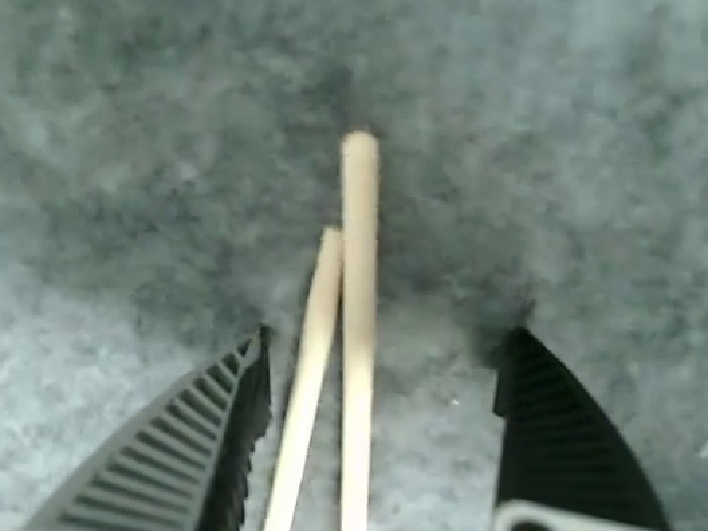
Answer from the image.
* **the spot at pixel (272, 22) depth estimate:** 9.8 cm
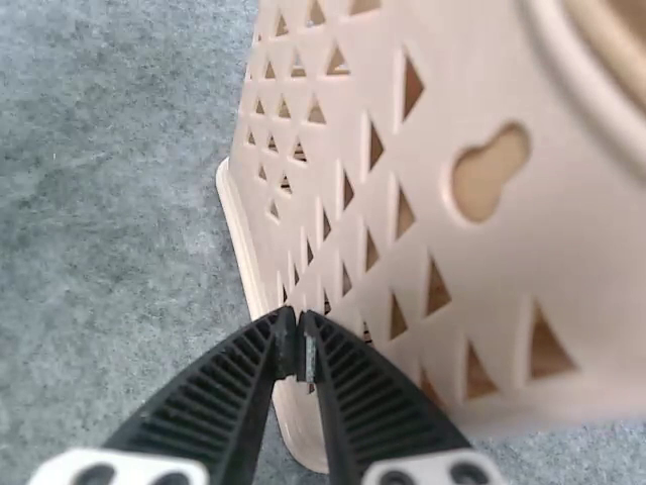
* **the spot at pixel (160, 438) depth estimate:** 8.1 cm
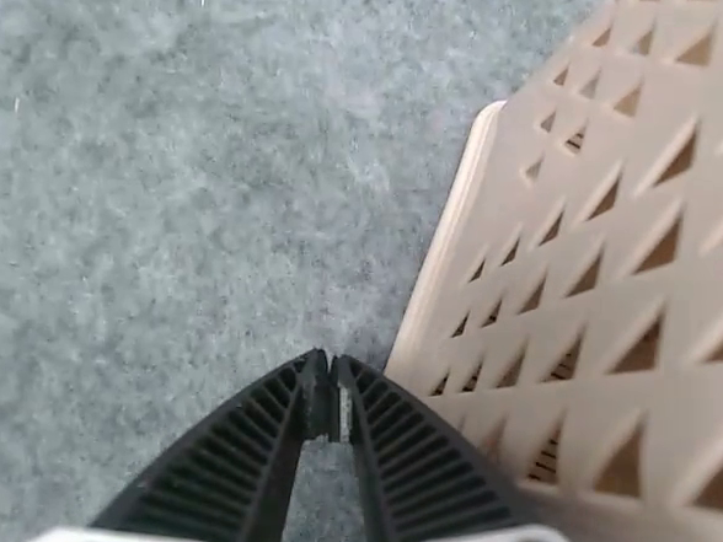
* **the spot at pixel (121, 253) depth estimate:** 15.1 cm
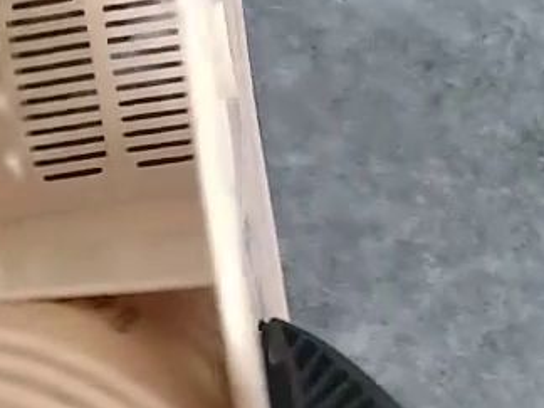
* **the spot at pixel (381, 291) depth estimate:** 23.8 cm
